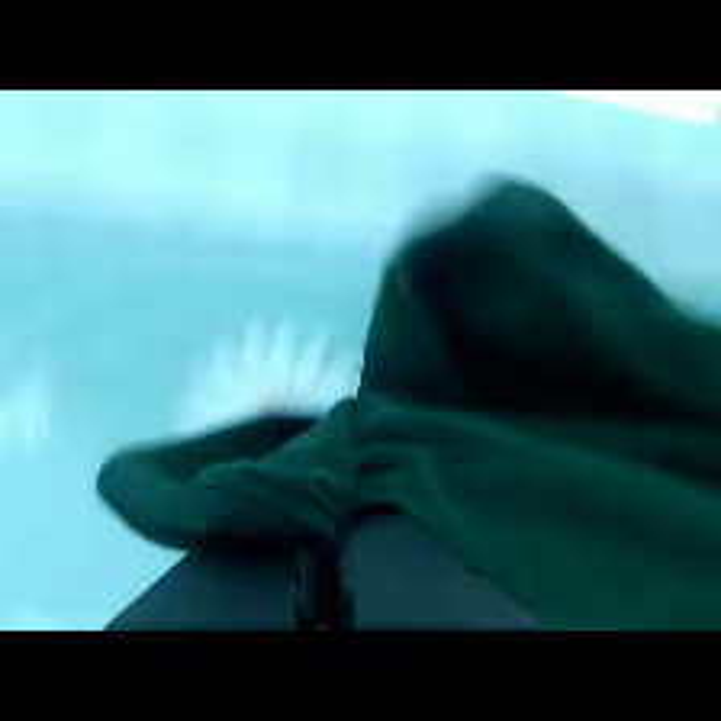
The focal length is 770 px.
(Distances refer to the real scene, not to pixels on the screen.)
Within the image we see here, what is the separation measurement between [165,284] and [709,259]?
0.373 metres

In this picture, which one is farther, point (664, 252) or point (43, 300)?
point (664, 252)

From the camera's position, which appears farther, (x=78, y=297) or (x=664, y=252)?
(x=664, y=252)

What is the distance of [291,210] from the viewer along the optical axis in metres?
0.455

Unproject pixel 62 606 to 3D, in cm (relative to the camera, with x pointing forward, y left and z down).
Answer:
(38.3, 13.5, 11.6)

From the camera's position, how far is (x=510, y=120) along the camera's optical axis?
515 millimetres

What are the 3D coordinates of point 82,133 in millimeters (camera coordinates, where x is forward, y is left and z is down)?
(429, 141, -133)

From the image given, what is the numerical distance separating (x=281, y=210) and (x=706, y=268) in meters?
0.301

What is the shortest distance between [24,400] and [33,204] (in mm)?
106

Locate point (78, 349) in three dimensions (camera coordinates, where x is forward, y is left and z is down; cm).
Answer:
(40.2, 13.4, -1.2)

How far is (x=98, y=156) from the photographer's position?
429mm

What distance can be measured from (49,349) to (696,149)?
0.459m

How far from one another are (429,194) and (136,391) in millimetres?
218

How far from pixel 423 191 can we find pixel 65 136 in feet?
0.696

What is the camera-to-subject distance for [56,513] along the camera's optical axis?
38.8 centimetres

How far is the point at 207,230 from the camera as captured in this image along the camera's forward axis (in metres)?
0.437

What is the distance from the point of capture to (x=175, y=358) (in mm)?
415

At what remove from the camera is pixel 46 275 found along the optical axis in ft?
1.329

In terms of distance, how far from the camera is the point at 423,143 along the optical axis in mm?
492

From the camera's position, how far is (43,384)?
1.297 feet
